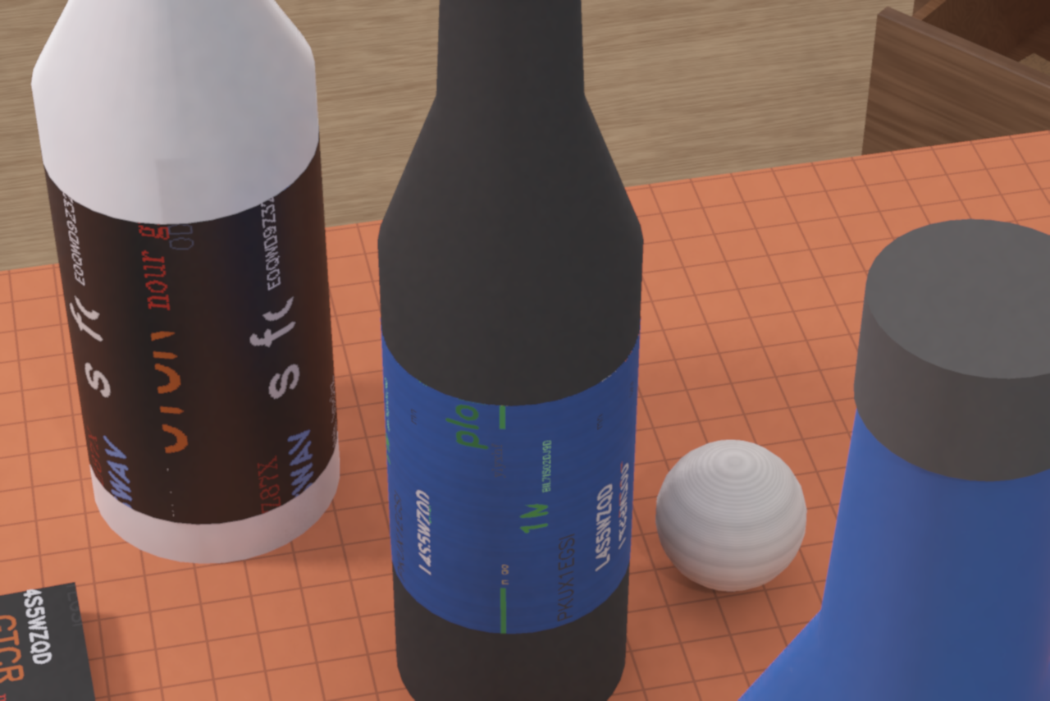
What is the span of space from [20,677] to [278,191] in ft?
0.459

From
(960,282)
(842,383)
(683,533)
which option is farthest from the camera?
(842,383)

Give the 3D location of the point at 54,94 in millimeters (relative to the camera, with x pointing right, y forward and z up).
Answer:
(-112, 612, 61)

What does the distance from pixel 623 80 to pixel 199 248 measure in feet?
5.075

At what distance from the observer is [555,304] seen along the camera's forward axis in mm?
557

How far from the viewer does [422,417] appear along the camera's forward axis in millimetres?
585

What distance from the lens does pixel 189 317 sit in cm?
63.6

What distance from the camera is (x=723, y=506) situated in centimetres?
66.1

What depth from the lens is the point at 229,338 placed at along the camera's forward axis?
0.643m

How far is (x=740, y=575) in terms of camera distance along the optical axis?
0.667m

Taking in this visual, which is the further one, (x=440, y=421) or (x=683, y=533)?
(x=683, y=533)

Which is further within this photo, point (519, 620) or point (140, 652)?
point (140, 652)

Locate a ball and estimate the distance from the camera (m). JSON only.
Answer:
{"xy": [731, 515], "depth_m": 0.661}

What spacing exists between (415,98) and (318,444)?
57.36 inches

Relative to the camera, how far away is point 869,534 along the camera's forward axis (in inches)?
13.04

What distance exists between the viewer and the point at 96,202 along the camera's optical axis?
0.618m

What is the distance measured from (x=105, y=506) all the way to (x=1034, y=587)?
41.0 cm

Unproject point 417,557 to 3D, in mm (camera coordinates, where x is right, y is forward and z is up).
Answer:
(-26, 619, -50)
